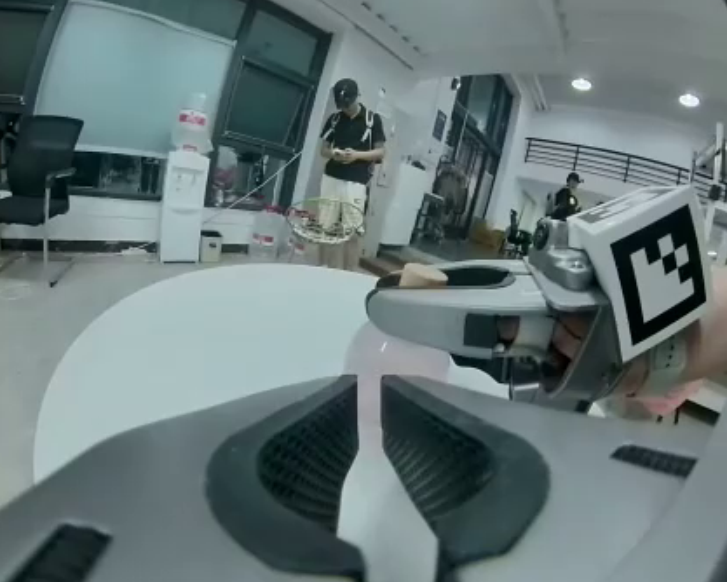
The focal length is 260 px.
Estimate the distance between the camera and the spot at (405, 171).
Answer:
2.77 m
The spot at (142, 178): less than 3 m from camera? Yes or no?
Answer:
yes
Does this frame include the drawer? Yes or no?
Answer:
no
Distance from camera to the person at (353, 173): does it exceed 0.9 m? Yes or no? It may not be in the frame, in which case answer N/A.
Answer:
yes
